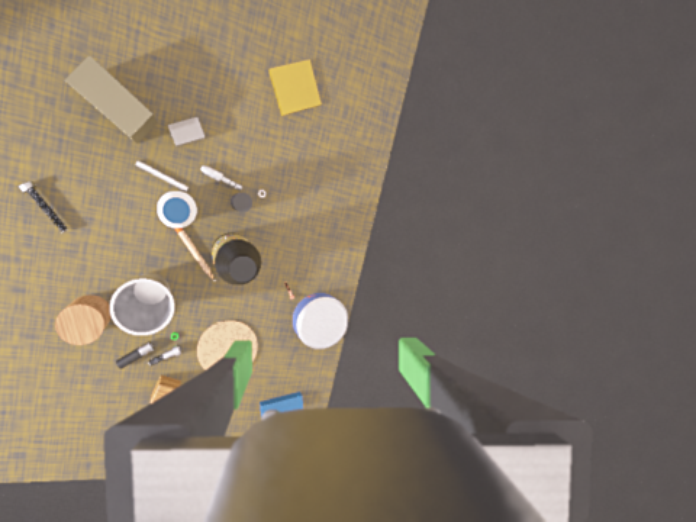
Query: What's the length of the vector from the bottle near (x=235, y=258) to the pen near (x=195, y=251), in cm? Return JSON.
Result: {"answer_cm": 12.7}
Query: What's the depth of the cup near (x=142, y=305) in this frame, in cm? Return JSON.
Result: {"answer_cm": 43.9}
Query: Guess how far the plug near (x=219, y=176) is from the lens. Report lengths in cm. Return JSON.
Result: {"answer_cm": 45.1}
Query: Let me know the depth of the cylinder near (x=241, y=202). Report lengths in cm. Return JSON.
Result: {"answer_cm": 44.6}
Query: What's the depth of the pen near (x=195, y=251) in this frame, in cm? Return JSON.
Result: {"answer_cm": 45.8}
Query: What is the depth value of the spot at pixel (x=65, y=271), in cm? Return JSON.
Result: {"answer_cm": 40.1}
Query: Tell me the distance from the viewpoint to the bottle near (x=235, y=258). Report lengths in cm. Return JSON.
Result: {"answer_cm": 36.8}
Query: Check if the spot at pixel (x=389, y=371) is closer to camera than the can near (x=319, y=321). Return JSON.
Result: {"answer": false}
